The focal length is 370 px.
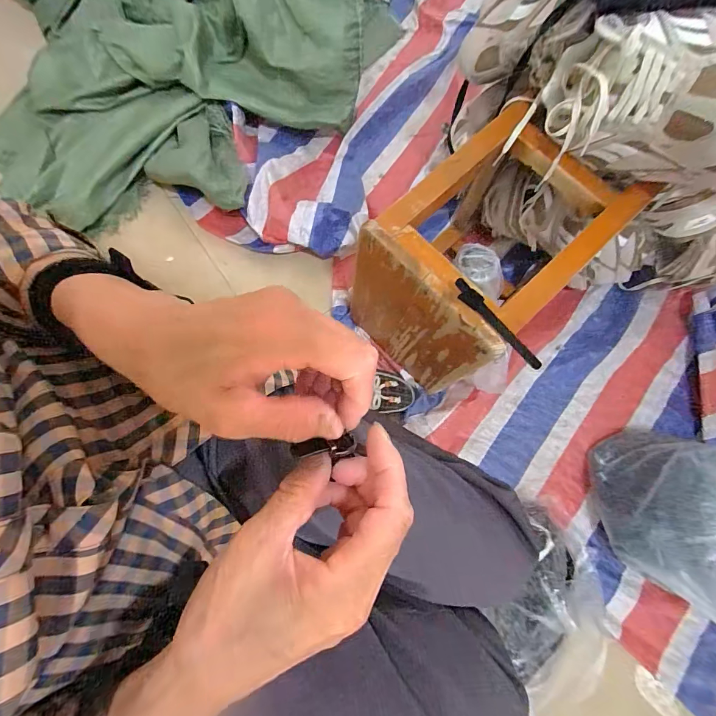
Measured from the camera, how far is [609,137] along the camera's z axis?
43.0 centimetres

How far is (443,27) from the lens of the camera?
3.083ft

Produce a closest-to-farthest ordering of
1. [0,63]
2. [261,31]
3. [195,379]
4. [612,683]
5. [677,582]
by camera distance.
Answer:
[195,379]
[677,582]
[612,683]
[261,31]
[0,63]

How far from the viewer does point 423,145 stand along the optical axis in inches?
34.67

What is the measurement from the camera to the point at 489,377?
1.888 feet

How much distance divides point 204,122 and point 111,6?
388 millimetres

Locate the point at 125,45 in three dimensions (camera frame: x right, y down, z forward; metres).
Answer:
(-0.488, -0.654, 0.778)

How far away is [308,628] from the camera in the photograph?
0.480ft

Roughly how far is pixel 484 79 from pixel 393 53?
1.632ft

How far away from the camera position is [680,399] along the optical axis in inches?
28.73

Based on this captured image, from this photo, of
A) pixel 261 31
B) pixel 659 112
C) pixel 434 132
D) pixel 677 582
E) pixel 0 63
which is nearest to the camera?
pixel 659 112

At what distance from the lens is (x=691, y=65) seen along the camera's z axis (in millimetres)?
360

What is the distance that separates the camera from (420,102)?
89.0 cm

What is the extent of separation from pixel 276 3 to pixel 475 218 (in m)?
0.549

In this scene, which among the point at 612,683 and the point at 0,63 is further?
the point at 0,63

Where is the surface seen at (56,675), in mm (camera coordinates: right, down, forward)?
(-176, 185, 217)

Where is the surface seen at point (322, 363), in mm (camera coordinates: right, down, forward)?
(-16, 3, 165)

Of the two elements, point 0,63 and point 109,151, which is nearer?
point 109,151

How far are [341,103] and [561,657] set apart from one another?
1.055 metres

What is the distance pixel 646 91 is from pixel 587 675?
71.5 cm

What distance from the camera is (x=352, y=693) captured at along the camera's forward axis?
0.304 m

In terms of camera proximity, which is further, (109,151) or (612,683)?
(109,151)

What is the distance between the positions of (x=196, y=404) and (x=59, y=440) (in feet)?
0.324
